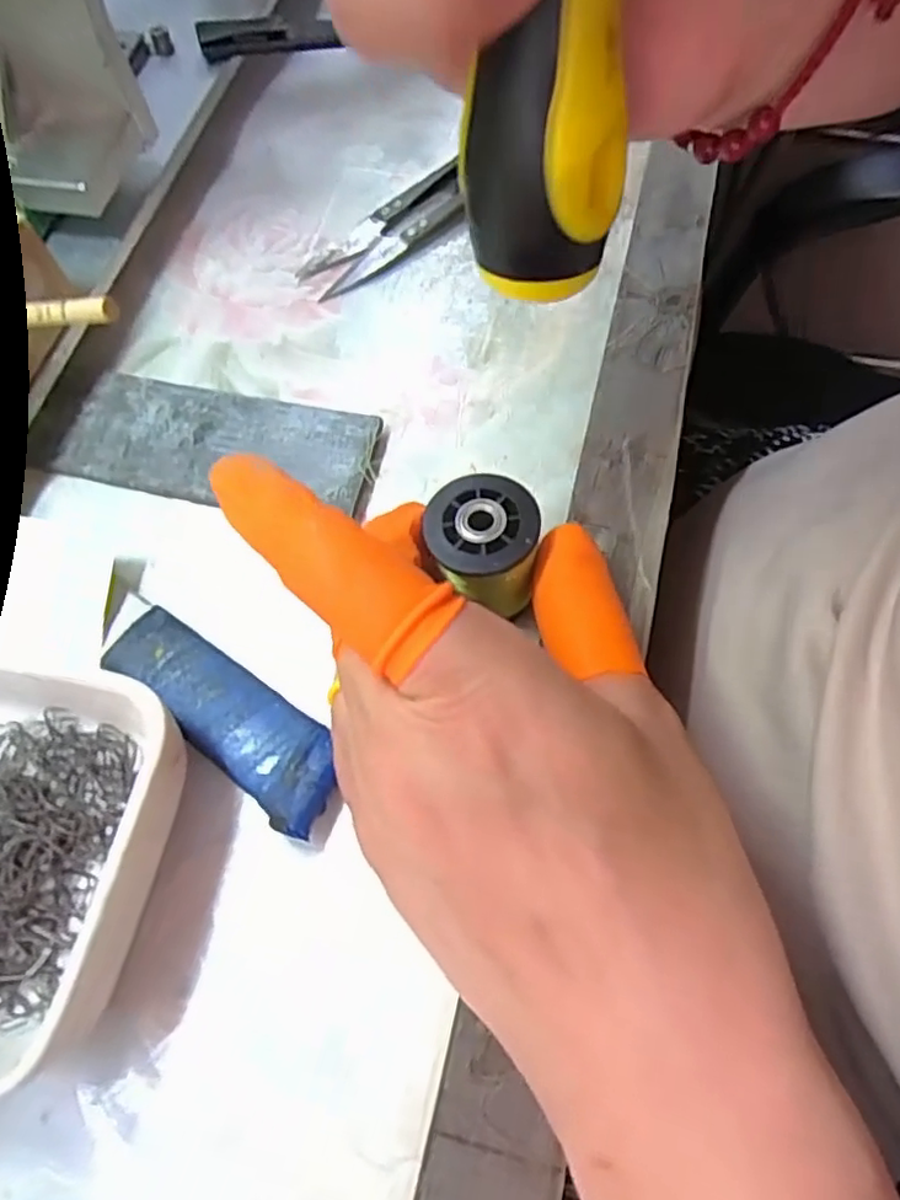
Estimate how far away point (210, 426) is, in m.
0.216
